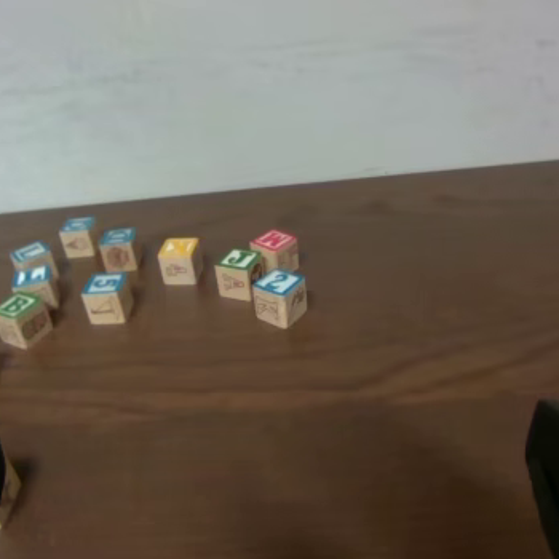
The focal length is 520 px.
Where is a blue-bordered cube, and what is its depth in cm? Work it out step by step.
Pixel: (77, 232)
Edges: (75, 217), (80, 257)
Size in pixels = √((80 − 75)² + (257 − 217)²) = 40 px
Real size ≈ 4.0 cm
Distance from the camera = focal length × real size / size in pixels = 520 × 4.0 / 40 = 52.0 cm
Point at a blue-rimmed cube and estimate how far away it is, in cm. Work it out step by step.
Pixel: (106, 289)
Edges: (107, 273), (107, 323)
Size in pixels = 323 − 273 = 50 px
Real size ≈ 3.9 cm
Distance from the camera = focal length × real size / size in pixels = 520 × 3.9 / 50 = 40.6 cm
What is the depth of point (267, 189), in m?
0.615
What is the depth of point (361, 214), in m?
0.534
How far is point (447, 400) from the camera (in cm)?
31.0
